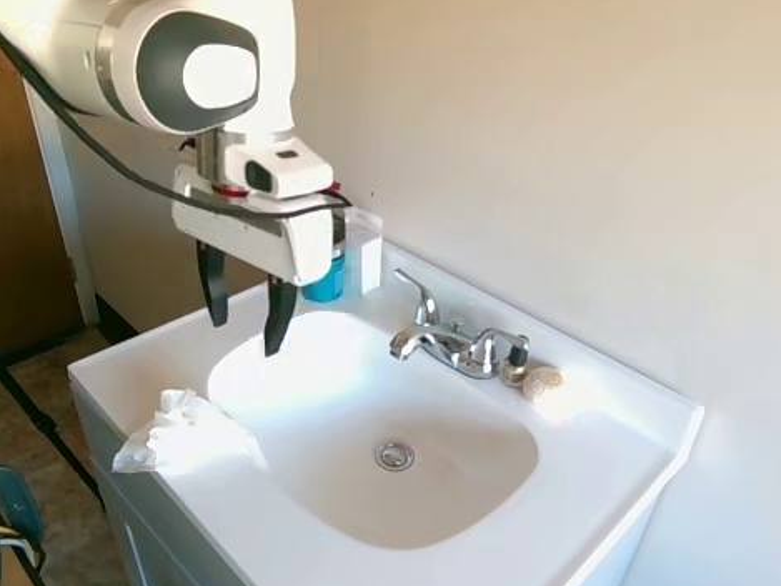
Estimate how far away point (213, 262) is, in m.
0.67
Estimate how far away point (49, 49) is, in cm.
49.6
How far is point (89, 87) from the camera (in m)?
0.49
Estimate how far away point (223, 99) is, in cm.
49.1
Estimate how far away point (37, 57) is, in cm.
50.0
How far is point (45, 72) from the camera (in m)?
0.51
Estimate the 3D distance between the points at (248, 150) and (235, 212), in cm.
7.7
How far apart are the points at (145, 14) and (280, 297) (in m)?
0.26
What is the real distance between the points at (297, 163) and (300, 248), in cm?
7.2
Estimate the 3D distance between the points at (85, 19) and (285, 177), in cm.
18.3
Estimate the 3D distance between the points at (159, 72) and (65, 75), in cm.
9.9
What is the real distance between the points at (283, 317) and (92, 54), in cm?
27.7
